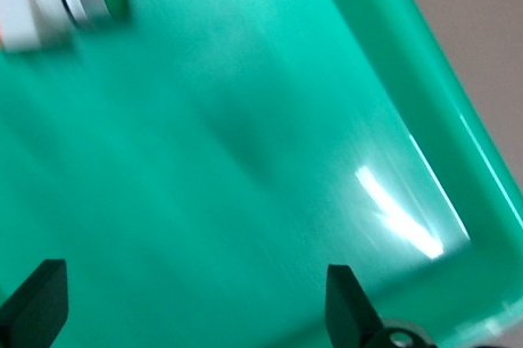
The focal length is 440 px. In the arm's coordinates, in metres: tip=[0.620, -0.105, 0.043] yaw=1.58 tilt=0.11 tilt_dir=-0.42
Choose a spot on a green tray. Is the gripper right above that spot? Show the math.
Green tray: at (273, 126)
Where the gripper would land: (208, 234)
Gap right in the image ≈ 0.030 m
Gap up in the image ≈ 0.053 m
Image right, in the arm's axes = (cos(yaw), sin(yaw)) = (cos(1.58), sin(1.58)) = (-0.009, 1.000)
Image up, in the arm's axes = (-sin(yaw), cos(yaw)) = (-1.000, -0.009)
Move = gap right × image right + gap up × image up = 0.030 × (-0.009, 1.000) + 0.053 × (-1.000, -0.009) = (-0.053, 0.030) m
New position = tip + move = (0.620, -0.105) + (-0.053, 0.030) = (0.567, -0.075) m
Length of the move = √((-0.053)² + 0.030²) = 0.061 m
Lined up (within 0.02 m)? 0.061 ≥ 0.02, so no
